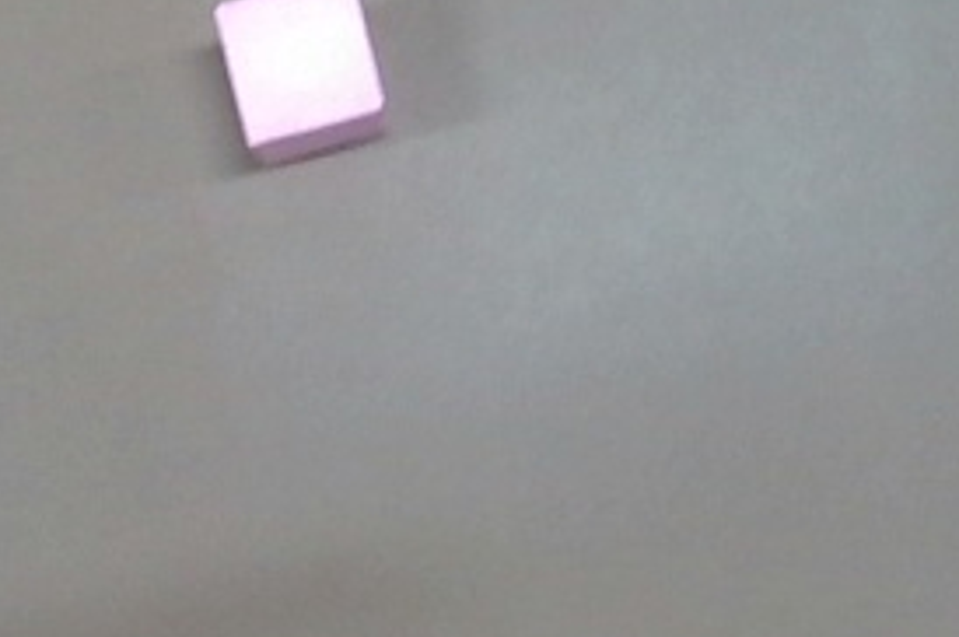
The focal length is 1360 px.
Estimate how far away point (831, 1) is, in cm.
61.8
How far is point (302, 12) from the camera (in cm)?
57.7
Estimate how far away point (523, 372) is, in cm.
64.0
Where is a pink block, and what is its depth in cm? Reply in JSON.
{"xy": [299, 40], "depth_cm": 57.8}
